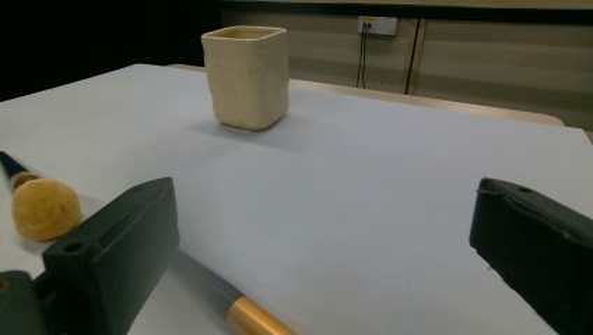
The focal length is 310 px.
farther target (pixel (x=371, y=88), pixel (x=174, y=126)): pixel (x=371, y=88)
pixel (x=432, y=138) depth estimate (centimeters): 35
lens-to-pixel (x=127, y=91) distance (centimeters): 52
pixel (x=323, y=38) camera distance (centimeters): 151
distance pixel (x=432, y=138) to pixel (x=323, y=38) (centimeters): 131
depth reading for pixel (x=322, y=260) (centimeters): 21
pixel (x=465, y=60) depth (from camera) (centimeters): 133
